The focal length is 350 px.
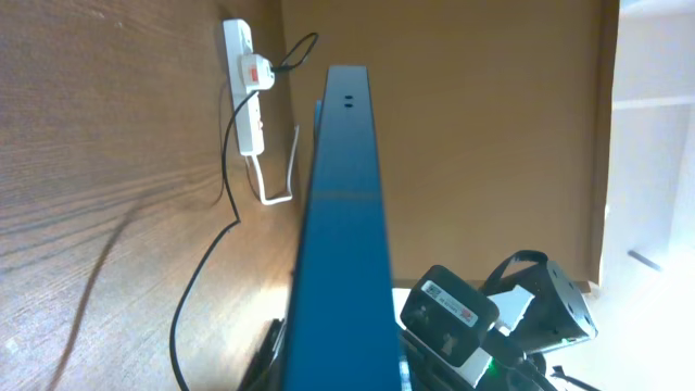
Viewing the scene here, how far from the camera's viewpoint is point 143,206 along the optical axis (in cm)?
32.7

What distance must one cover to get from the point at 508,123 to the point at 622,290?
2.731m

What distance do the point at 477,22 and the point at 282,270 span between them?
2.470ft

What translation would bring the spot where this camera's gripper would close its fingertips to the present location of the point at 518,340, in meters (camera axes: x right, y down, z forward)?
(0.122, 0.069, 0.154)

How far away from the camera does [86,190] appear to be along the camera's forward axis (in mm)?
263

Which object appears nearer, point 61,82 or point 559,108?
point 61,82

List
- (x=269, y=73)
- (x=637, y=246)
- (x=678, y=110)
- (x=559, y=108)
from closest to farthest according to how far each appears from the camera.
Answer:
1. (x=269, y=73)
2. (x=559, y=108)
3. (x=678, y=110)
4. (x=637, y=246)

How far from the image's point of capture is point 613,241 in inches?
105.35

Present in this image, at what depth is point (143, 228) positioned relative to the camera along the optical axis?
12.81 inches

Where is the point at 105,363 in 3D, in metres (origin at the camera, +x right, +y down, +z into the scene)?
(-0.189, 0.131, 0.273)

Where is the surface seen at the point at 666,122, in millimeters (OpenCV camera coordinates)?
(2205, -513, 2418)

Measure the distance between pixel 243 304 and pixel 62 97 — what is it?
1.263 ft

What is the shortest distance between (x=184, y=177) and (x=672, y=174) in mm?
3266

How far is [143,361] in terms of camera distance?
12.38 inches

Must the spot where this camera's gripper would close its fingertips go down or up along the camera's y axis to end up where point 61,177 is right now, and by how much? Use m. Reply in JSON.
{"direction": "up", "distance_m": 0.047}

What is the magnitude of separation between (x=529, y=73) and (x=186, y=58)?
0.790 metres

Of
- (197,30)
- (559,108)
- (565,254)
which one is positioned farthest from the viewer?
(565,254)

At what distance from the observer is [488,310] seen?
18.3 centimetres

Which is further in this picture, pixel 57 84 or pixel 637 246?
pixel 637 246

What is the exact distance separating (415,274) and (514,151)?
419 mm

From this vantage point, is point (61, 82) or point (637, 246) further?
point (637, 246)

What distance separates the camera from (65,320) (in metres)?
0.240

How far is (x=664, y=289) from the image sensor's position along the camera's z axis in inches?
106.42

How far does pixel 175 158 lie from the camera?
0.384 metres

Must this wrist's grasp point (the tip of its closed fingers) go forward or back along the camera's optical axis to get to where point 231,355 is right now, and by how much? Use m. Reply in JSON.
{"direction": "back", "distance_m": 0.024}

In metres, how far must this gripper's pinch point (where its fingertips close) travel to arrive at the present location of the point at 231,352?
0.033

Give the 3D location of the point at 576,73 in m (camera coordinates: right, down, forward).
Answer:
(0.555, -0.299, 0.850)
